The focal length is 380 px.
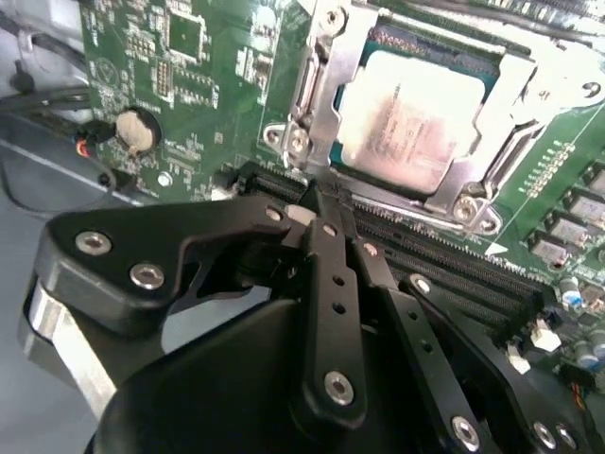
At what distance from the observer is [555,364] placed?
0.178 metres

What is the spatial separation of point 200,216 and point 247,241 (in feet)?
0.049

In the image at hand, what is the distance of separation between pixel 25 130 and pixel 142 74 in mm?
112

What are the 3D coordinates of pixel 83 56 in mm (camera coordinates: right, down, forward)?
(-111, -86, 189)

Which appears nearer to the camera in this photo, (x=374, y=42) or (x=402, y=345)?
(x=402, y=345)

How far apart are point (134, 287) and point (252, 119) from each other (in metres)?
0.108

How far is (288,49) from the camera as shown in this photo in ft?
0.452

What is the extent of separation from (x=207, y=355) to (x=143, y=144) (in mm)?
143

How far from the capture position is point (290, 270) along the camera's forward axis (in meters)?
0.109

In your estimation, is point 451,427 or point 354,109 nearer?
point 451,427

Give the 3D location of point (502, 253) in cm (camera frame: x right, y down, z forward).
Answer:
(8.4, 1.2, 15.5)

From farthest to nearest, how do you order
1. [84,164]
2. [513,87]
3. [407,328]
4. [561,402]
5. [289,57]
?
[84,164] > [561,402] > [289,57] > [513,87] > [407,328]

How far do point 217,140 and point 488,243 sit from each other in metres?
0.125

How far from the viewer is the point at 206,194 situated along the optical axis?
192 mm

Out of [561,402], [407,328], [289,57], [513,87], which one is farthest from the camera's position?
[561,402]

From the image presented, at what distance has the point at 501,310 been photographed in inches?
6.55

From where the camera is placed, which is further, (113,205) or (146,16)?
(113,205)

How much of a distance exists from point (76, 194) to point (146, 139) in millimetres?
57

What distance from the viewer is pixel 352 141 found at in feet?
0.463

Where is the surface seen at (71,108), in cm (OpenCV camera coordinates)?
(-12.5, -6.4, 20.3)

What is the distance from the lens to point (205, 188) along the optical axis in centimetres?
19.0

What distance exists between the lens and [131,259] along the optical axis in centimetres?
7.2

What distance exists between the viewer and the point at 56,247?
6.6 cm
